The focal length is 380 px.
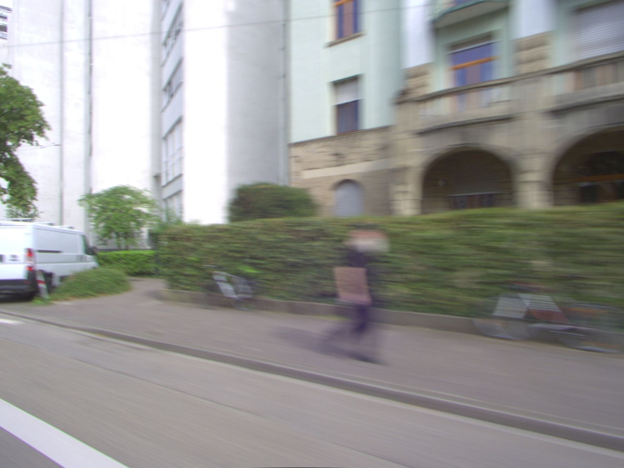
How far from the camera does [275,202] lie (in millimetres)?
9879

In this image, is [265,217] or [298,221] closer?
[298,221]

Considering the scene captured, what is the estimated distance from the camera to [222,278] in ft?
28.8

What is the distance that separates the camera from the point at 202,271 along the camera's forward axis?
9.56 metres

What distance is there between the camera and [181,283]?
9997 millimetres

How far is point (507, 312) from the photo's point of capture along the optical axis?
591cm

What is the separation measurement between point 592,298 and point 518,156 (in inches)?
190

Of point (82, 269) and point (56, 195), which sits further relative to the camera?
point (56, 195)

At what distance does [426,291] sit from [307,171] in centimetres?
925

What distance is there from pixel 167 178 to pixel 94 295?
13.7m

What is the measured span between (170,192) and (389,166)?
46.2 feet

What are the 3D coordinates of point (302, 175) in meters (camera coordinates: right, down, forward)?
(-0.37, -2.21, 15.07)

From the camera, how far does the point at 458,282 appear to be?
6296 millimetres

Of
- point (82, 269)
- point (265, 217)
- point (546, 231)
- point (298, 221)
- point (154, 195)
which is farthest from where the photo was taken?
point (154, 195)

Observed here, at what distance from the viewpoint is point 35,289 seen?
1115 centimetres

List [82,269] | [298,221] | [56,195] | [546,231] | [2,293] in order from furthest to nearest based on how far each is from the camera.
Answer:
1. [56,195]
2. [82,269]
3. [2,293]
4. [298,221]
5. [546,231]

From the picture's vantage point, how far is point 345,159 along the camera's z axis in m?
14.1

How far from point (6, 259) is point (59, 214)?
2651 centimetres

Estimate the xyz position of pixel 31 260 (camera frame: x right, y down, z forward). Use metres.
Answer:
(-7.85, 0.70, 10.41)

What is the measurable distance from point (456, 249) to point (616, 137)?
652 centimetres

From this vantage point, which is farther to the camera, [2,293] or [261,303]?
[2,293]

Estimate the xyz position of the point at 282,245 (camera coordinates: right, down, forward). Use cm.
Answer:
(-63, 23, 816)

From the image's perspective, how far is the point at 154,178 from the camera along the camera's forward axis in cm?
2498
